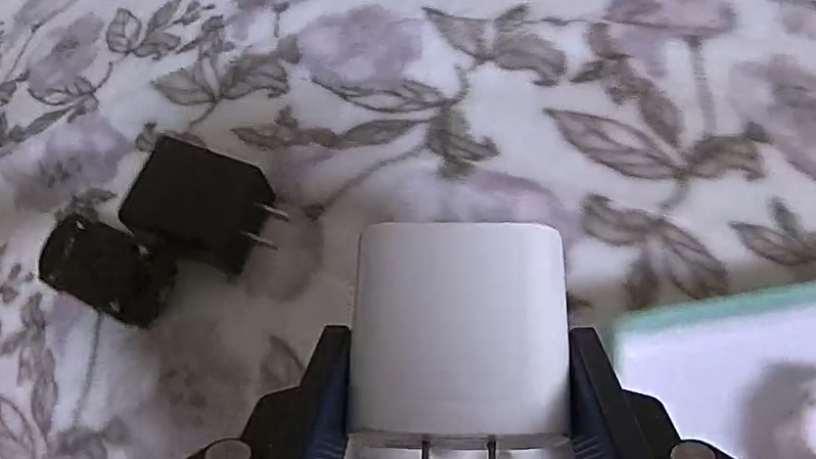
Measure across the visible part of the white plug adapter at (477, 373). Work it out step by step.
Physical size: about 3.9 cm
Endpoints: (349, 373), (568, 373)
Size in the image = 568 - 349 = 219 px
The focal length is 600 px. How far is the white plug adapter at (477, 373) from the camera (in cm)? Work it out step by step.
Distance = focal length * physical size / size in the image = 600 * 3.9 / 219 = 10.7 cm
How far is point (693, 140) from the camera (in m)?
0.240
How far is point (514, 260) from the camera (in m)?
0.111
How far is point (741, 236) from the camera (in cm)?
21.3
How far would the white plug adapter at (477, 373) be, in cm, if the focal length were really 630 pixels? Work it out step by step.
Distance = focal length * physical size / size in the image = 630 * 3.9 / 219 = 11.2 cm
